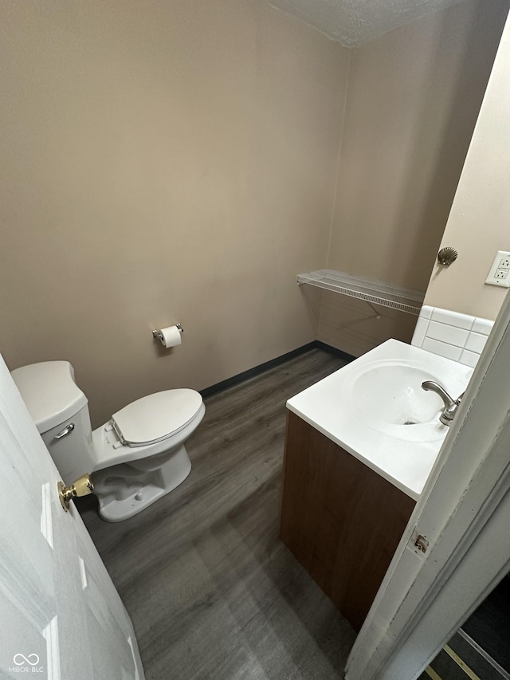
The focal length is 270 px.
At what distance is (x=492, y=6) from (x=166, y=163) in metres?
1.75

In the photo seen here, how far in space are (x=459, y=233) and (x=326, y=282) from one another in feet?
3.75

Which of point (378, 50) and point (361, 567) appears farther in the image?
point (378, 50)

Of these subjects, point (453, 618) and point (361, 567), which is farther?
point (361, 567)

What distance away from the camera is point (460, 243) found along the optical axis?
115cm

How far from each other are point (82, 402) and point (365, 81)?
2514 mm

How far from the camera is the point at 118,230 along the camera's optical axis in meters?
1.37

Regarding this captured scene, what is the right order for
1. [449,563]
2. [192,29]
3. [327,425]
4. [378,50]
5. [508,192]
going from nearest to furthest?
[449,563]
[327,425]
[508,192]
[192,29]
[378,50]

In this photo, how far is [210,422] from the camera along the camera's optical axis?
1.94m

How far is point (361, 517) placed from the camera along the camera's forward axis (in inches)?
31.8

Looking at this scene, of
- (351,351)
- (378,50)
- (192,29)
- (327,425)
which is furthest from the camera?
(351,351)

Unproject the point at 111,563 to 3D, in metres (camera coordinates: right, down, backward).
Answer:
(-0.62, 0.97, -1.19)

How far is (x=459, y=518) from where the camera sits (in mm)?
431

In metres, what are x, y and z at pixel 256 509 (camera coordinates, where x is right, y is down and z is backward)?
(0.01, 0.86, -1.39)

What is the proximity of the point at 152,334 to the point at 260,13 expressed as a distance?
70.1 inches

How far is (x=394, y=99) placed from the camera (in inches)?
68.3

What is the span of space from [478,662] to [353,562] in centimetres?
58

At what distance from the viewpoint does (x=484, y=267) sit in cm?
111

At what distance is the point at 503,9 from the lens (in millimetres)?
1313

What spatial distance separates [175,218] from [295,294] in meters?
1.20

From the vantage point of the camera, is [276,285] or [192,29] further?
[276,285]

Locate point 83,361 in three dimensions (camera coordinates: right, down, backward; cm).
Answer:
(-91, 11, -145)

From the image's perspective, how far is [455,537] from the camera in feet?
1.47
